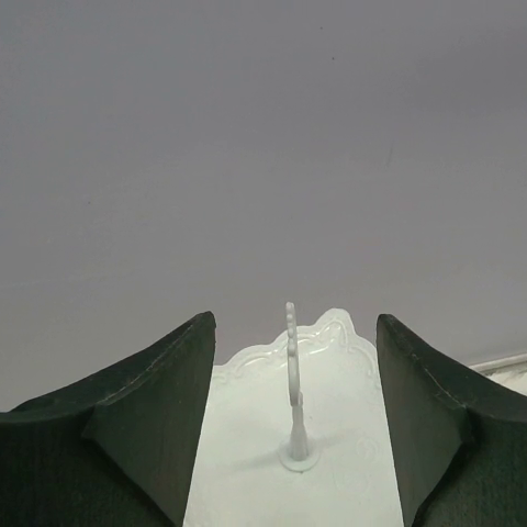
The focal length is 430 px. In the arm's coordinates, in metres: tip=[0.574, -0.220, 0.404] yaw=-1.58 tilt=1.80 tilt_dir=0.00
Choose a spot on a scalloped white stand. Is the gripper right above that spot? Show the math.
Scalloped white stand: pixel (243, 488)
Where the gripper would land: (289, 495)
Gap right in the picture ≈ -0.025 m
Gap up in the picture ≈ 0.004 m
Picture right, in the arm's axes = (cos(yaw), sin(yaw)) = (cos(-1.58), sin(-1.58)) = (-0.009, -1.000)
Picture up, in the arm's axes = (-sin(yaw), cos(yaw)) = (1.000, -0.009)
Move = gap right × picture right + gap up × picture up = -0.025 × (-0.009, -1.000) + 0.004 × (1.000, -0.009) = (0.004, 0.025) m
Goal = tip + move = (0.574, -0.220) + (0.004, 0.025) = (0.578, -0.195) m
Length of the move = √(0.004² + 0.025²) = 0.025 m
Lined up (within 0.02 m)? 0.025 ≥ 0.02, so no
